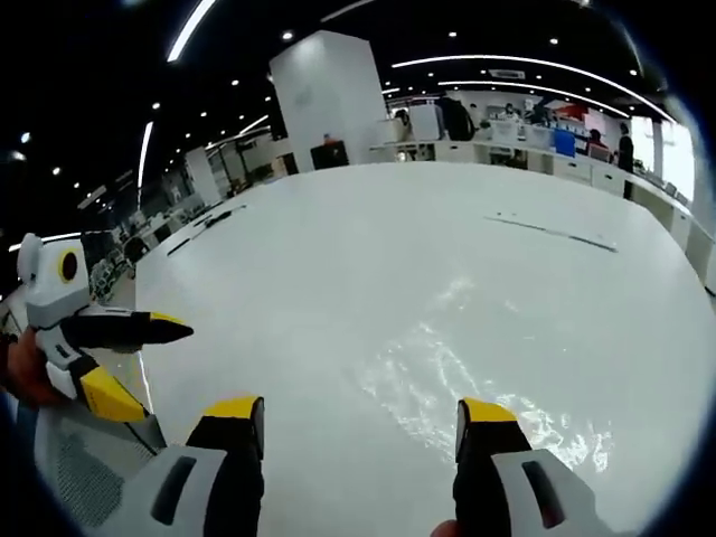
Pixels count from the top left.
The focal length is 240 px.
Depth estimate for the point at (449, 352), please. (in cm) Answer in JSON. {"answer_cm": 19.6}
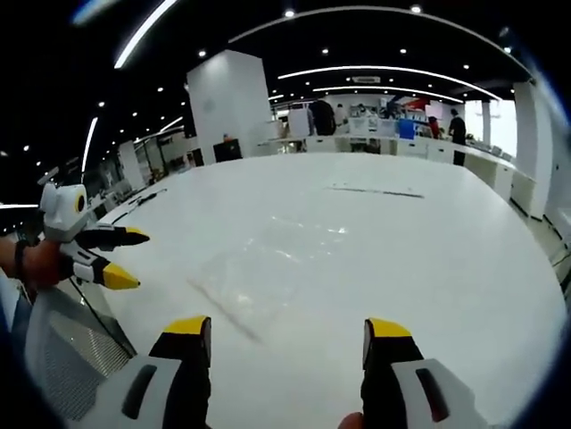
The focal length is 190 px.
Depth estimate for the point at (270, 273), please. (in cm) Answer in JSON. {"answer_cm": 27.1}
